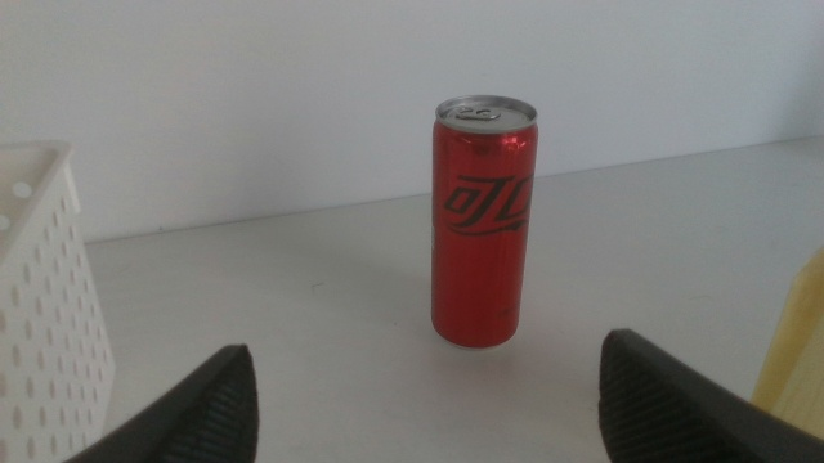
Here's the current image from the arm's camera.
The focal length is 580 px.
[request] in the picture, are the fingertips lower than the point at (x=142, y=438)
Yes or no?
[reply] No.
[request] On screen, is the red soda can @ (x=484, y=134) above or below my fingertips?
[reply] The red soda can @ (x=484, y=134) appears above the fingertips in the image.
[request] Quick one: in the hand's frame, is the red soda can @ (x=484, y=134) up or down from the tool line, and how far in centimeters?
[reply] Just 1.4 cm up.
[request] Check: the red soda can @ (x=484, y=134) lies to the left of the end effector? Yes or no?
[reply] no
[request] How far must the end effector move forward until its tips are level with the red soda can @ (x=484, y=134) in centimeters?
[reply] Still 18.2 cm.
